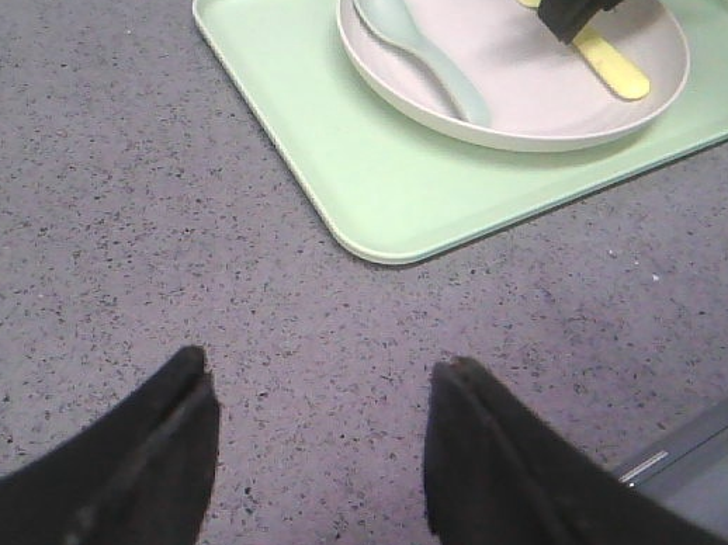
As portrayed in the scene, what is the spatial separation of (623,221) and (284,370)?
0.21m

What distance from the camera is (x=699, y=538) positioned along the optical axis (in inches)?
2.84

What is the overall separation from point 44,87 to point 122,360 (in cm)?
20.2

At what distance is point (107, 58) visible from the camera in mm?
432

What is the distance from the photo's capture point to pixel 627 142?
0.42 m

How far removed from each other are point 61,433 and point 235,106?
217mm

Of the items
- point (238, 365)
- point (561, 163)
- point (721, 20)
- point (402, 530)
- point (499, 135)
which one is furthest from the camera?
point (721, 20)

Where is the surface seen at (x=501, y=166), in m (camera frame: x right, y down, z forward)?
(0.079, -0.061, 0.400)

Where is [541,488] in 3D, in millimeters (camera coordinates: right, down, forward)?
(20, 25, 81)

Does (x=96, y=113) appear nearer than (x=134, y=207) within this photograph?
No

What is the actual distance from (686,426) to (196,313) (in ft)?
0.75

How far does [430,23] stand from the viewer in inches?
18.76

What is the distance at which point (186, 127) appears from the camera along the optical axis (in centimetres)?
40.0

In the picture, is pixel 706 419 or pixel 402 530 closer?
pixel 402 530

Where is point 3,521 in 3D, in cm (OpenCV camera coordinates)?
(-3.5, 2.4, 6.8)

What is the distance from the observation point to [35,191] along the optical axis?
0.36 m

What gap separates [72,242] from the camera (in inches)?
13.55

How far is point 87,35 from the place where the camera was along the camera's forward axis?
444 mm

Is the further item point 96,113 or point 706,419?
point 96,113

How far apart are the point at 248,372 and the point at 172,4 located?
0.29 meters

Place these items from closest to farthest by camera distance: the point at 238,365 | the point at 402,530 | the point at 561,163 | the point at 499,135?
the point at 402,530 < the point at 238,365 < the point at 499,135 < the point at 561,163

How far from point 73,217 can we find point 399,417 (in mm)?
197

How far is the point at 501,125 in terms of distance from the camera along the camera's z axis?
1.374ft
